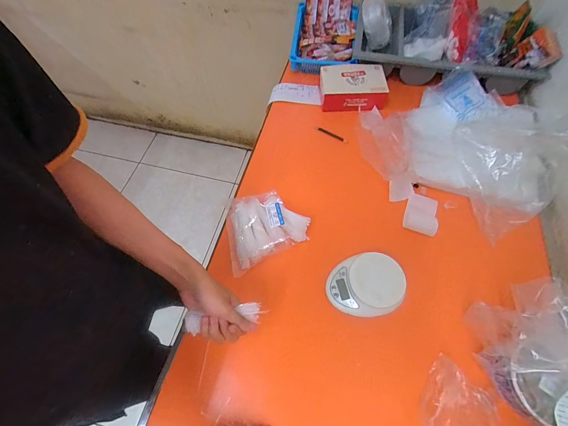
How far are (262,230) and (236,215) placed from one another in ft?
0.235

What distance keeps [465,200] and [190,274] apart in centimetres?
57.5

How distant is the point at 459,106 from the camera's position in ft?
2.313

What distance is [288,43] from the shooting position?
107.7cm

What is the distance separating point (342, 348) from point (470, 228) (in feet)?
1.212

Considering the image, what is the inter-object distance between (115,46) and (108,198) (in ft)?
4.038

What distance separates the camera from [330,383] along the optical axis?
0.531 meters

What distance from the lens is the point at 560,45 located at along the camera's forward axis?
0.625m

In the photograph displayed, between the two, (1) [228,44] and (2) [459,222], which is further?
(1) [228,44]

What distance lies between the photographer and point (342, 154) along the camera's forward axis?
769mm

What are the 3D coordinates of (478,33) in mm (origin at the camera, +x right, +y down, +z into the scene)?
(466, -429, 692)

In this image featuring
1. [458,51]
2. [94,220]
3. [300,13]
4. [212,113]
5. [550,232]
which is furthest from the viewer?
[212,113]

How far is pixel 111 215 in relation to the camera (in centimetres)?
39.0

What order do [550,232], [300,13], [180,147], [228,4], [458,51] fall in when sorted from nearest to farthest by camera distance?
1. [550,232]
2. [458,51]
3. [300,13]
4. [228,4]
5. [180,147]

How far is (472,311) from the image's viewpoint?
492 millimetres

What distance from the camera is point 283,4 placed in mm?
934

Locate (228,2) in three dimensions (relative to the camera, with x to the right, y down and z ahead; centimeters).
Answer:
(-19.3, -73.8, 101.3)

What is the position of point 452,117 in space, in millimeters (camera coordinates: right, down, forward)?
(414, -234, 708)

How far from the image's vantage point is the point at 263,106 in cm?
144.7

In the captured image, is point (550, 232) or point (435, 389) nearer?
point (435, 389)

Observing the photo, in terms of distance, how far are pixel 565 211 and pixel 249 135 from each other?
54.44 inches

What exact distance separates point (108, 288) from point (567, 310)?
27.23 inches
